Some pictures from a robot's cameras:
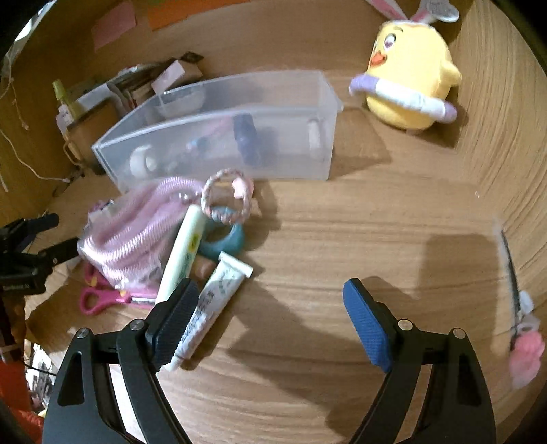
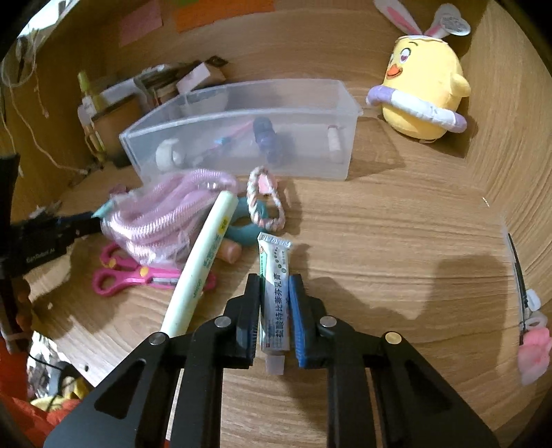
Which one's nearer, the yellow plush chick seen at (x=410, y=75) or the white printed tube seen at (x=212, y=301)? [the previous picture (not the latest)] the white printed tube
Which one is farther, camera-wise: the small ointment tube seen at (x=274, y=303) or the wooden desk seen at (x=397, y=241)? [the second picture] the wooden desk
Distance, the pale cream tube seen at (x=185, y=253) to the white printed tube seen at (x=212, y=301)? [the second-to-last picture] 0.034 metres
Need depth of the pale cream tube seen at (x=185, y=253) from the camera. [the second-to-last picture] 0.123 metres
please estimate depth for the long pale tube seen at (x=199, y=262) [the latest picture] 0.126 metres
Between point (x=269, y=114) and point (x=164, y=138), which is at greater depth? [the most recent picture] point (x=164, y=138)
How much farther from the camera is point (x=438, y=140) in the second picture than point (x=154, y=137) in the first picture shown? 0.098 metres
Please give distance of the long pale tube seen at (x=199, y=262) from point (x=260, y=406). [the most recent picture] 0.094 metres
